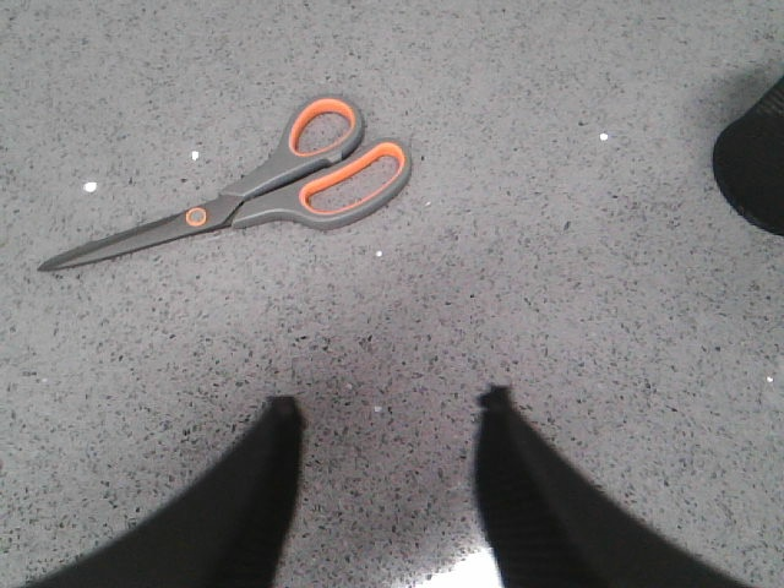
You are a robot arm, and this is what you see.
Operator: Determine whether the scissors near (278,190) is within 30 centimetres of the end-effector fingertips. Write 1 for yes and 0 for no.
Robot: 1
